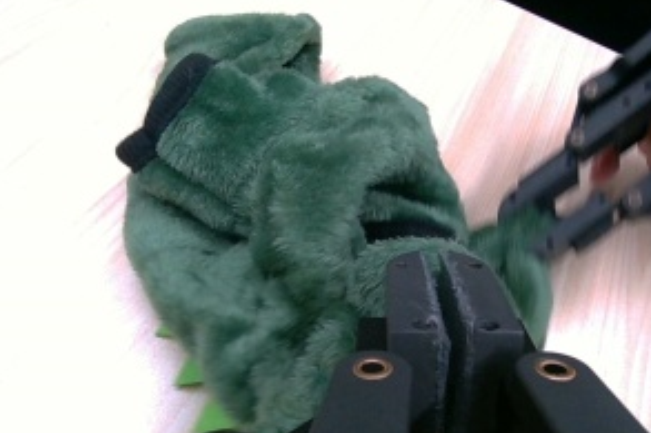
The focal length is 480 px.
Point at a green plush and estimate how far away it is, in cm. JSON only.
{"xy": [292, 183], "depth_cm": 16.3}
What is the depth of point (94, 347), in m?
0.176
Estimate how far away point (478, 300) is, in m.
0.091
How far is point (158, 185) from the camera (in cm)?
17.8
